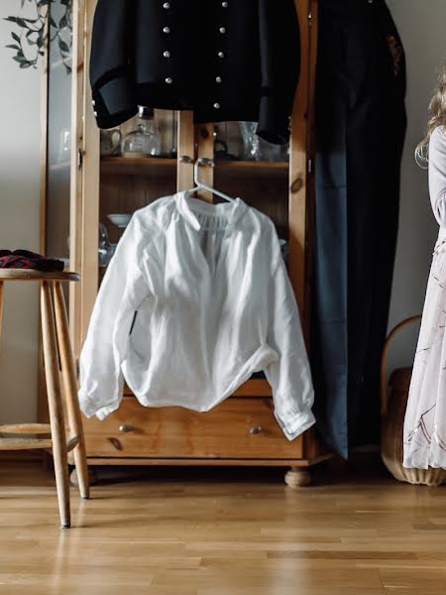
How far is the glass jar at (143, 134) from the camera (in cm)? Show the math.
Edge pixels: (142, 107), (142, 156)
True span: about 14.5 cm
Span in pixels = 156 - 107 = 49 px
Focal length: about 860 px
Distance from the camera = focal length * true span / span in pixels = 860 * 14.5 / 49 = 254.5 cm
